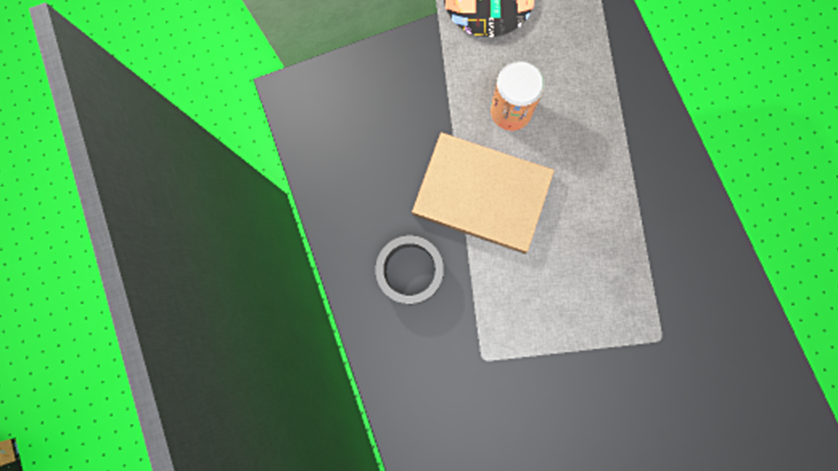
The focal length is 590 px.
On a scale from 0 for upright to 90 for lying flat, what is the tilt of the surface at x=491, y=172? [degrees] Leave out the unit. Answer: 90
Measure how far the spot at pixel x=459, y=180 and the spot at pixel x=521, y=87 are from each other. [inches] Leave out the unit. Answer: 6.6
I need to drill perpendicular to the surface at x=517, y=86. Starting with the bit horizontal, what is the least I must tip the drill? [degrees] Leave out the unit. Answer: 90
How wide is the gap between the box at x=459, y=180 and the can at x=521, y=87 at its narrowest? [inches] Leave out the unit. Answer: 1.8
